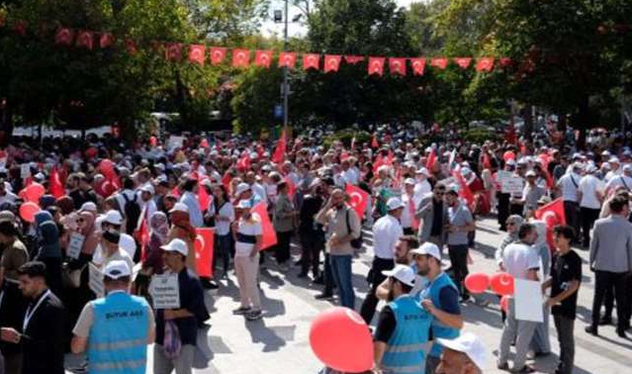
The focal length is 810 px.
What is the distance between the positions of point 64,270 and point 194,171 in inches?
315

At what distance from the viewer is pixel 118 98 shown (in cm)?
2488

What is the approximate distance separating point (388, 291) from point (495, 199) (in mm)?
14630

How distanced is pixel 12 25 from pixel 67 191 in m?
12.5

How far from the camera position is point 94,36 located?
78.2 ft

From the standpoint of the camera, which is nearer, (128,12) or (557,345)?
(557,345)

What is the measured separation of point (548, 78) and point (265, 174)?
1430 centimetres

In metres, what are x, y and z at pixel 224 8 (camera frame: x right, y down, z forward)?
(-4.07, -7.91, 35.79)

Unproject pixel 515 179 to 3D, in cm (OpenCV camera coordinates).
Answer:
(400, -15, 1617)

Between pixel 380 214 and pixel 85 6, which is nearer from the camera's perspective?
pixel 380 214

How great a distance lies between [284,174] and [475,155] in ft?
26.2

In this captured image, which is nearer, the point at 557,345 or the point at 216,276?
the point at 557,345

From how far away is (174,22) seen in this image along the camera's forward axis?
2513 centimetres

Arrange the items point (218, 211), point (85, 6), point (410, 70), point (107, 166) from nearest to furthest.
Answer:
point (218, 211) → point (107, 166) → point (85, 6) → point (410, 70)

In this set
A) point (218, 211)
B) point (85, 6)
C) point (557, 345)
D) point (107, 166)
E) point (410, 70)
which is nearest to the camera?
point (557, 345)

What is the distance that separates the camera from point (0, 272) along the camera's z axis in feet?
22.0

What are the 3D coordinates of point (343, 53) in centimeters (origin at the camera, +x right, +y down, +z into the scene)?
(133, -638, 3875)

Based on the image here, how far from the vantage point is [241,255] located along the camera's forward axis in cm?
1098

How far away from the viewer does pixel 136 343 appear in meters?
5.93

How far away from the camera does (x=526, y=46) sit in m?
26.3

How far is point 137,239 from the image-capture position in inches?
501

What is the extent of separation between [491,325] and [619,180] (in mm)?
6148

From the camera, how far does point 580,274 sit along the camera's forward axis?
27.3ft
